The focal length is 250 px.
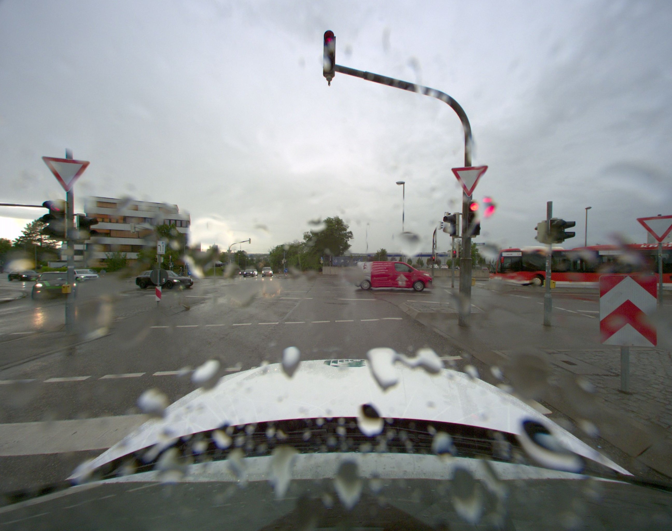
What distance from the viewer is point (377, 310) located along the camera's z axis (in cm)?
846

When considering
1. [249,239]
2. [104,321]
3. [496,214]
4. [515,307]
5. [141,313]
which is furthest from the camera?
[249,239]

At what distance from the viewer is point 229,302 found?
37.7 ft

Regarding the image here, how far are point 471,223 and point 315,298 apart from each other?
7695mm

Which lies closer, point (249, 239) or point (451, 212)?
point (451, 212)

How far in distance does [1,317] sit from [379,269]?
16.1m

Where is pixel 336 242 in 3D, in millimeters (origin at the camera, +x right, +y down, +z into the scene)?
(-769, -4002, 48200)

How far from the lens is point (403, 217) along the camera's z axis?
19831 mm

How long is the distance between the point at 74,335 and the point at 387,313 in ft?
25.8

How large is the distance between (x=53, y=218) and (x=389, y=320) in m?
8.22

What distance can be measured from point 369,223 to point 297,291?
2564 centimetres

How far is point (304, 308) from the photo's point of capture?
29.5ft

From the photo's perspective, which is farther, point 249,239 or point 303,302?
point 249,239

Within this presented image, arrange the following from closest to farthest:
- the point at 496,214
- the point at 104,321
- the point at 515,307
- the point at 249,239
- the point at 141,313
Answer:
the point at 496,214 → the point at 104,321 → the point at 141,313 → the point at 515,307 → the point at 249,239

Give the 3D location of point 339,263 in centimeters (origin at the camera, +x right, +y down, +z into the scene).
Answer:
(-16, -13, 4428)

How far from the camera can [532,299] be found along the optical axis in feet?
10.2

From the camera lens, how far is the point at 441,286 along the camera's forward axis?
17979 millimetres

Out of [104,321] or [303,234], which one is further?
[303,234]

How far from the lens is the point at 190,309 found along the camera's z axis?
9.27m

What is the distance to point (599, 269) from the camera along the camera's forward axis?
19.4 meters

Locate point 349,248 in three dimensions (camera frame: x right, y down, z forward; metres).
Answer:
(1.94, -3.21, 53.17)

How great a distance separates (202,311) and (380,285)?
1020 centimetres

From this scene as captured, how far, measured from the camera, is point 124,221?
56.2 meters
